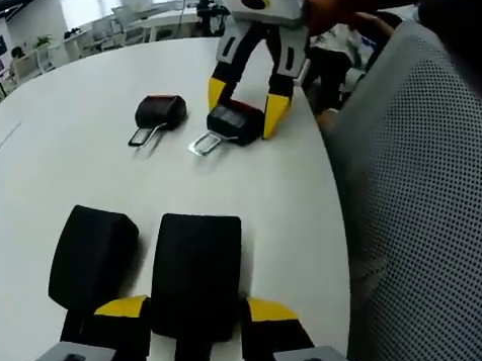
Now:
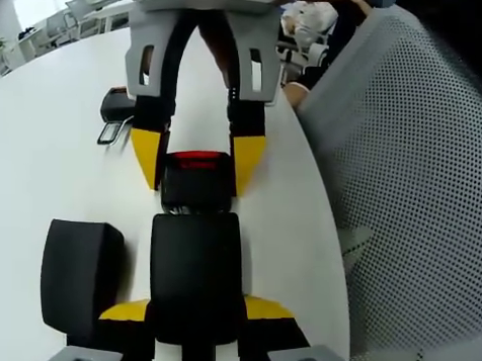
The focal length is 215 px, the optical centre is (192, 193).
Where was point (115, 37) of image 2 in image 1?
[159, 48]
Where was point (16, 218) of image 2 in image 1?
[42, 202]
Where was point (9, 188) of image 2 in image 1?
[40, 175]
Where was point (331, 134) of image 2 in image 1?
[354, 157]
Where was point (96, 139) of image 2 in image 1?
[127, 141]
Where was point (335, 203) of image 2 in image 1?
[352, 227]
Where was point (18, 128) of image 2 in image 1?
[56, 123]
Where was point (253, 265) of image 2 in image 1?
[257, 275]
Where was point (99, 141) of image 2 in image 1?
[130, 143]
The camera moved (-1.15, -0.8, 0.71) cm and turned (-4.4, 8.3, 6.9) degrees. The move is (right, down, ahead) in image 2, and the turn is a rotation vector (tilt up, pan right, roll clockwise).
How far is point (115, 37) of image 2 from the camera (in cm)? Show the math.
Match in image 1: (159, 48)
Lens distortion: too large to triangulate
Estimated depth ≈ 42.3 cm
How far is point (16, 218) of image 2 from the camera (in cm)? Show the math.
Match in image 1: (42, 202)
Lens distortion: too large to triangulate
Estimated depth ≈ 16.2 cm
